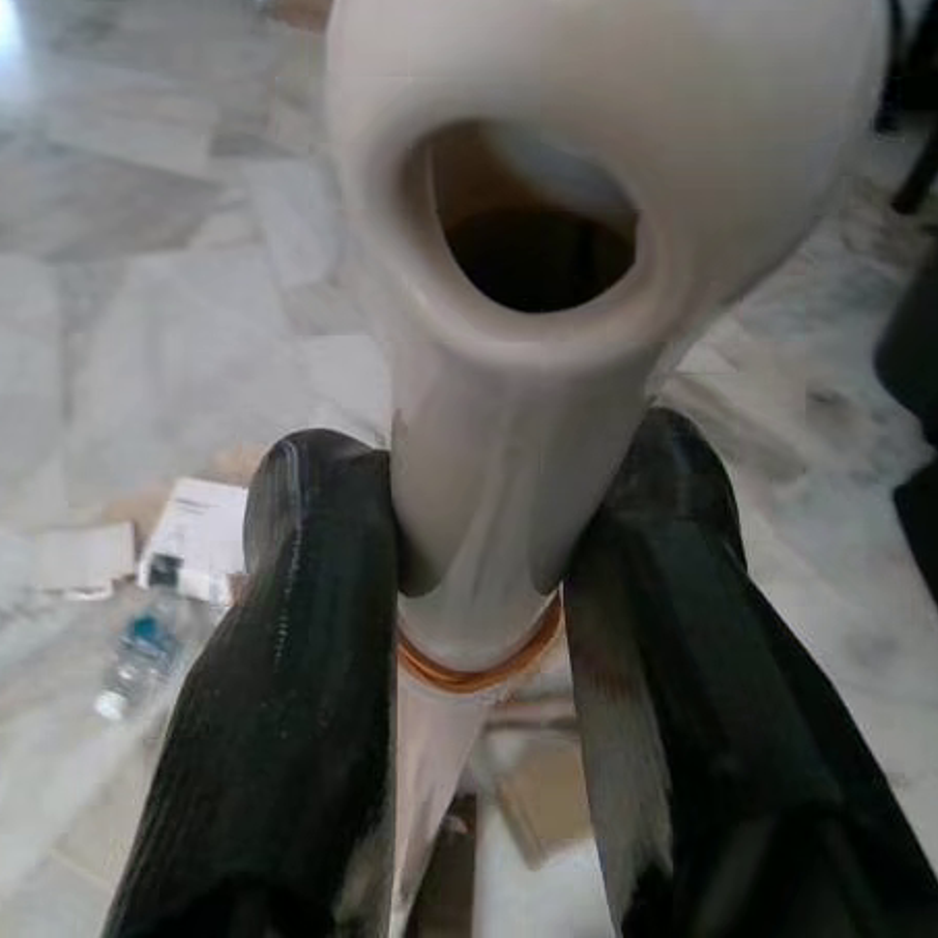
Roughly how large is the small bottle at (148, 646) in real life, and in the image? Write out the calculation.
Physical size ~ 12.3 cm
Endpoints: (117, 718), (170, 599)
Size in pixels = sqrt((170 - 117)**2 + (718 - 599)**2) = 130 px
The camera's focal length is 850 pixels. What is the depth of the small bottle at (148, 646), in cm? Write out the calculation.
Distance = focal length * physical size / size in pixels = 850 * 12.3 / 130 = 80.4 cm
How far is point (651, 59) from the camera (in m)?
0.066
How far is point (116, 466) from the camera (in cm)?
100.7
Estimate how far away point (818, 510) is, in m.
1.048
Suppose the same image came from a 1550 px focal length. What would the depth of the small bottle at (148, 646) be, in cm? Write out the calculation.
Distance = focal length * physical size / size in pixels = 1550 * 12.3 / 130 = 146.7 cm
